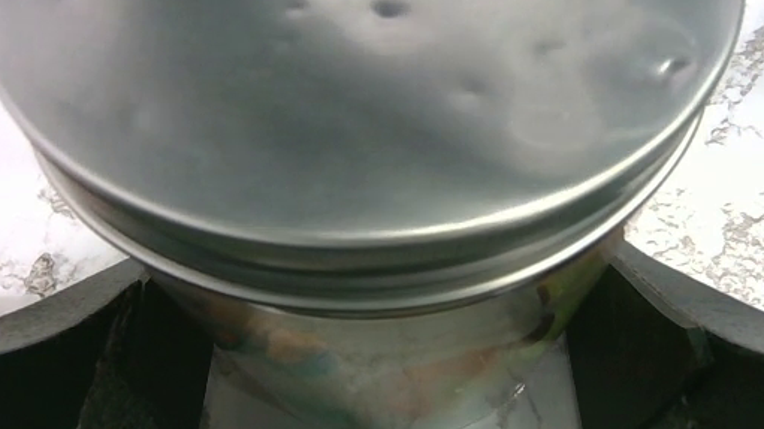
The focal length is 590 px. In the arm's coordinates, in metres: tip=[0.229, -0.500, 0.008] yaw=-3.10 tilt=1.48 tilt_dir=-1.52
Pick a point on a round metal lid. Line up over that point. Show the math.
Round metal lid: at (311, 20)
Going straight down, the gripper lands at: (395, 226)
Error right in the image ≈ -0.002 m
Error up in the image ≈ -0.026 m, ignoring height (the point only appears above the landing spot because of the viewpoint)
Image right, in the arm's axes = (cos(yaw), sin(yaw)) = (cos(-3.10), sin(-3.10)) = (-0.999, -0.042)
Image up, in the arm's axes = (-sin(yaw), cos(yaw)) = (0.042, -0.999)
Move = error right * image right + error up * image up = -0.002 * (-0.999, -0.042) + (-0.026) * (0.042, -0.999) = (0.001, 0.026) m
New position = tip + move = (0.229, -0.500) + (0.001, 0.026) = (0.230, -0.474) m
Length of the move = sqrt(0.001^2 + 0.026^2) = 0.026 m
Lined up already (within 0.02 m)? 0.026 >= 0.02, so no
